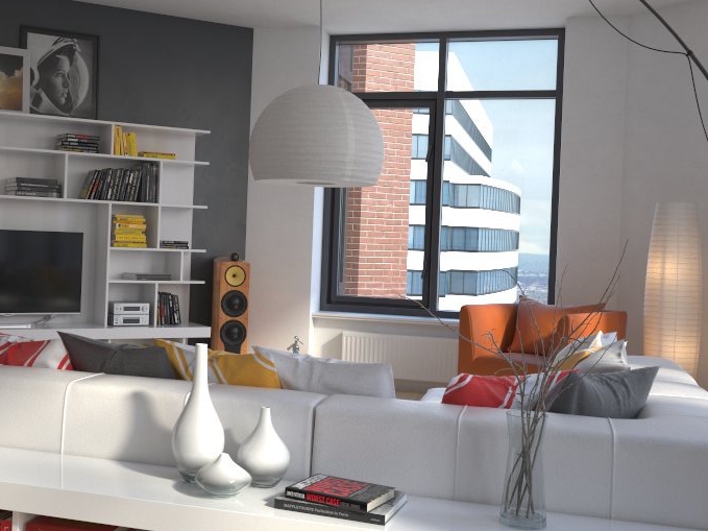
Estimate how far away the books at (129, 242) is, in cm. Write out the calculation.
Edge pixels: (111, 243), (147, 243)
Actual span ≈ 27.9 cm
Apparent span = 147 − 111 = 36 px
Focal length ≈ 920 px
Depth = focal length × actual span ÷ apparent span = 920 × 27.9 ÷ 36 = 713.0 cm
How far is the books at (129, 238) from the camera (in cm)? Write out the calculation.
Edge pixels: (112, 238), (146, 238)
Actual span ≈ 26.2 cm
Apparent span = 146 − 112 = 34 px
Depth = focal length × actual span ÷ apparent span = 920 × 26.2 ÷ 34 = 708.9 cm
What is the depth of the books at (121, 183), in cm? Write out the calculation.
Edge pixels: (123, 169), (118, 200)
Actual span ≈ 25.0 cm
Apparent span = √((123 − 118)² + (200 − 169)²) = 31 px
Depth = focal length × actual span ÷ apparent span = 920 × 25.0 ÷ 31 = 741.9 cm
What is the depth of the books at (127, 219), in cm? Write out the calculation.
Edge pixels: (112, 218), (145, 219)
Actual span ≈ 25.8 cm
Apparent span = √((145 − 112)² + (219 − 218)²) = 33 px
Depth = focal length × actual span ÷ apparent span = 920 × 25.8 ÷ 33 = 719.3 cm
